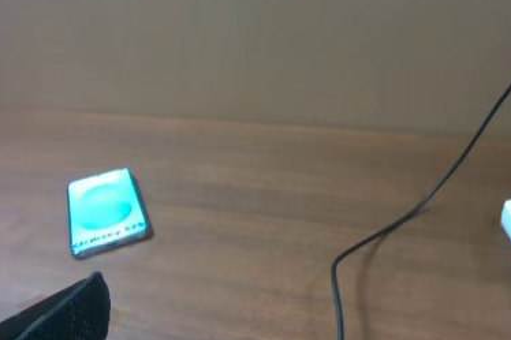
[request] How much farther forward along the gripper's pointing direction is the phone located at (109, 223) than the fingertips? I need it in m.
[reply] 0.28 m.
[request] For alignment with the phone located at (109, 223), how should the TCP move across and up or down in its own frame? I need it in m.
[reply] Left: 0.21 m, down: 0.18 m.
